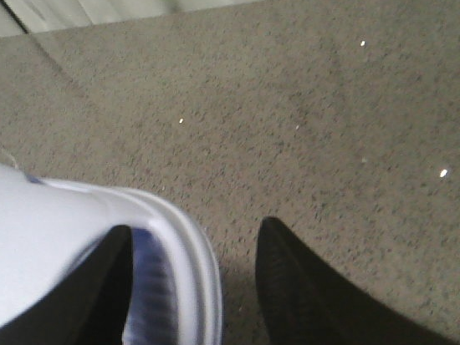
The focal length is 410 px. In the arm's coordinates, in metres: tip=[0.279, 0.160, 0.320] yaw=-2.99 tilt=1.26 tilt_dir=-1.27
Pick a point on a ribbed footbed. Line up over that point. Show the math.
Ribbed footbed: pixel (151, 299)
Where the gripper would land: (225, 284)
Offset right in the picture ~ -0.023 m
Offset up in the picture ~ -0.002 m
Picture right, in the arm's axes = (cos(yaw), sin(yaw)) = (cos(-2.99), sin(-2.99)) = (-0.989, -0.151)
Picture up, in the arm's axes = (-sin(yaw), cos(yaw)) = (0.151, -0.989)
Move = offset right * picture right + offset up * picture up = -0.023 * (-0.989, -0.151) + (-0.002) * (0.151, -0.989) = (0.022, 0.005) m
Target = tip + move = (0.279, 0.160) + (0.022, 0.005) = (0.301, 0.165) m
Length of the move = sqrt(0.022**2 + 0.005**2) = 0.023 m
Lined up already (within 0.02 m)? 0.023 >= 0.02, so no
